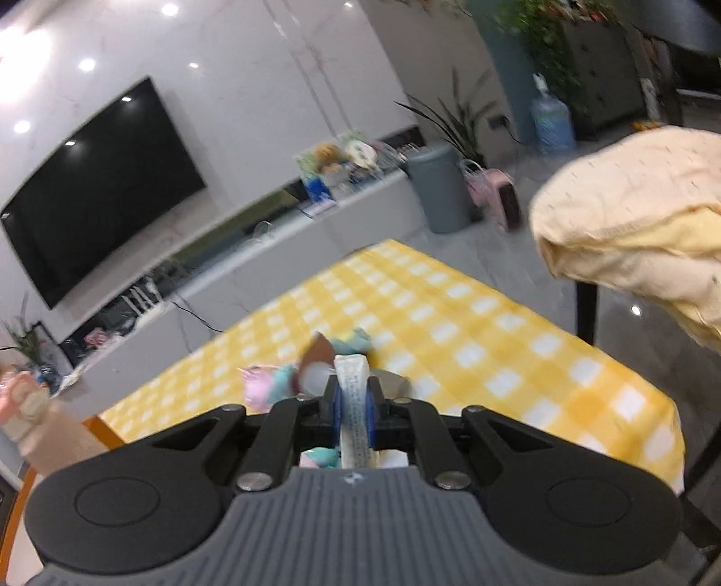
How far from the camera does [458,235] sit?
145.9cm

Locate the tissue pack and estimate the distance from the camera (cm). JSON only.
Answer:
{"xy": [354, 397], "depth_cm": 11.5}

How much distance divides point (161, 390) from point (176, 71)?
1555mm

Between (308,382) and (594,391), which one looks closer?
(594,391)

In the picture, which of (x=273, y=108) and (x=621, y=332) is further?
(x=273, y=108)

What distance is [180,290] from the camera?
1526mm

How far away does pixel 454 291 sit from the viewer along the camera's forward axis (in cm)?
43.0

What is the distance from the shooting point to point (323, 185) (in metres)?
1.632

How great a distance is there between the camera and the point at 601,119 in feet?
5.670

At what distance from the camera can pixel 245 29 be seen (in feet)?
3.996

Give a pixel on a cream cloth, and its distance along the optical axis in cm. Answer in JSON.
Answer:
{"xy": [631, 235], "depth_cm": 28.2}

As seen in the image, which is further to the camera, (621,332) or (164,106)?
(164,106)

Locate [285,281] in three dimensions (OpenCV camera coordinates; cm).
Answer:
(-33.0, -10.2, 154.6)

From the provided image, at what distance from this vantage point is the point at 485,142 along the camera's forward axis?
6.132 ft

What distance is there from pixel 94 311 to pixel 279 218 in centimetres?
120.8

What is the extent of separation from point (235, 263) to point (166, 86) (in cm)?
100.8

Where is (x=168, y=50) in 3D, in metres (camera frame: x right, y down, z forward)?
(-0.942, -1.270, 1.133)

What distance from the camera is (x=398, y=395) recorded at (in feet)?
1.004

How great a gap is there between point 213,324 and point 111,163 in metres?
0.962
